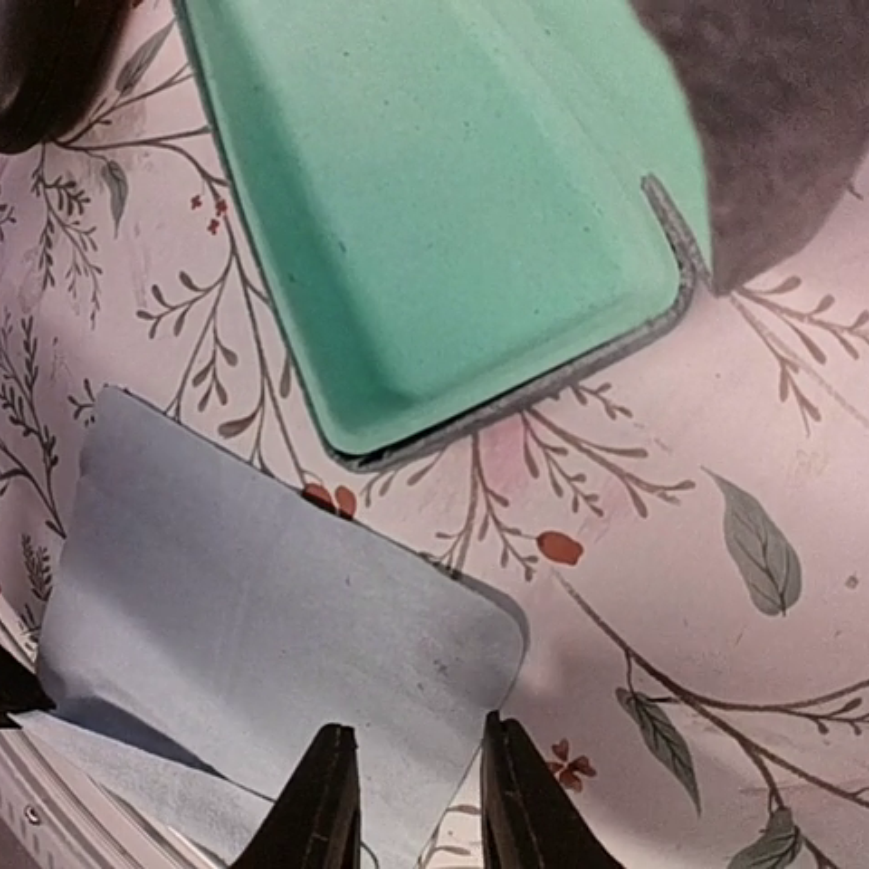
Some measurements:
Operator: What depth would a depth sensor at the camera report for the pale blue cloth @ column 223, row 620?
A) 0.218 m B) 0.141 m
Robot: B
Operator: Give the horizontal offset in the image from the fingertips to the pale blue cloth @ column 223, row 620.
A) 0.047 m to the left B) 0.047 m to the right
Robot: A
